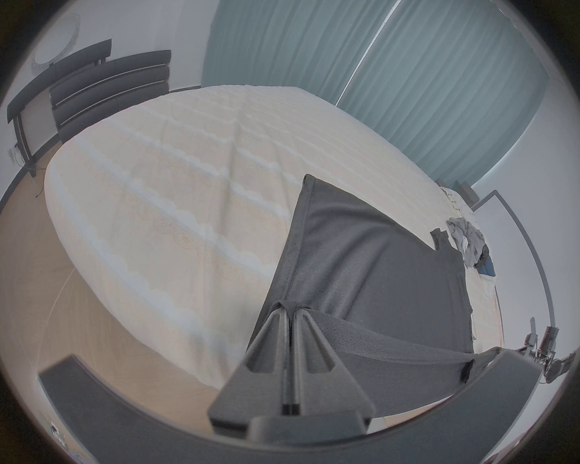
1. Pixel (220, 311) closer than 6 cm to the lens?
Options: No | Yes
No
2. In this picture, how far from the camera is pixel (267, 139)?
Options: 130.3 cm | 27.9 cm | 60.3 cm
27.9 cm
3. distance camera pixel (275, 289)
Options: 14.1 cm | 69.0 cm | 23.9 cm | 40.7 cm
14.1 cm
